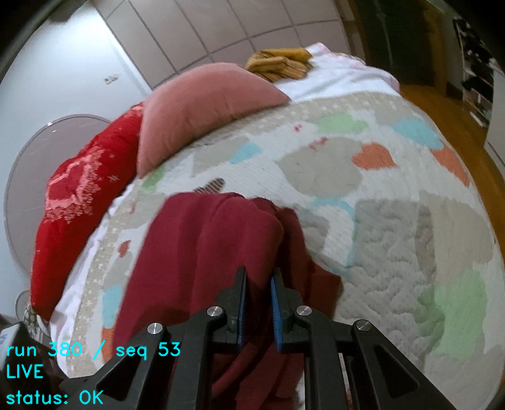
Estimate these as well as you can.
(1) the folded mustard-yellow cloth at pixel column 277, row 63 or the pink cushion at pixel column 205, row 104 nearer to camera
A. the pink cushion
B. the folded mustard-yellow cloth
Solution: A
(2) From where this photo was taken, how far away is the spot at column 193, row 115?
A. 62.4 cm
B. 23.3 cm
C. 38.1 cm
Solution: C
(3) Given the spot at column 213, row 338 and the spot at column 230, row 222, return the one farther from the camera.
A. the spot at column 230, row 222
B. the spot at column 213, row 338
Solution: A
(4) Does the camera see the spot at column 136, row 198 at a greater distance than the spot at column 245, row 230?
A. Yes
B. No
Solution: A
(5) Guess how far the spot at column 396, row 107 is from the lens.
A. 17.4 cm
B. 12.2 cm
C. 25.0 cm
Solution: C
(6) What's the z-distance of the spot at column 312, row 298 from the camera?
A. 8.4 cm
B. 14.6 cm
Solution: B
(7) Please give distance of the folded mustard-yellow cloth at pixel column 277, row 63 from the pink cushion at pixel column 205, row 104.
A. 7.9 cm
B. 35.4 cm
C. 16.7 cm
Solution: B
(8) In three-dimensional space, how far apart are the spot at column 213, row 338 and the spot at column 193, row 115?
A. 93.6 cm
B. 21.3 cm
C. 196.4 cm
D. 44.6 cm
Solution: D
